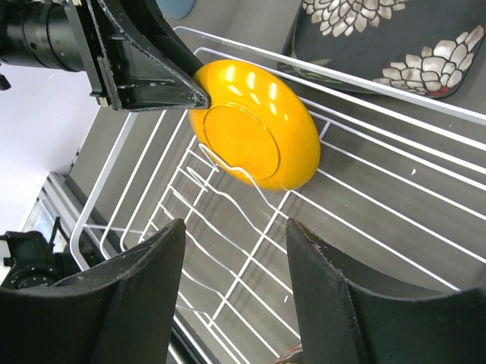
Teleop check — nudging the hand 2.1 inches forward, would it still be short of the dish rack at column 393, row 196?
Answer: Yes
would 7 inches of forward travel leave the gripper short of the small yellow round dish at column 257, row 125
Answer: No
Is the dish rack left or right of the gripper, and by how much, in inches? Roughly is fine.
Answer: 6 inches to the right
If the gripper were to line up with the small yellow round dish, would it shift left or right?
Answer: Right
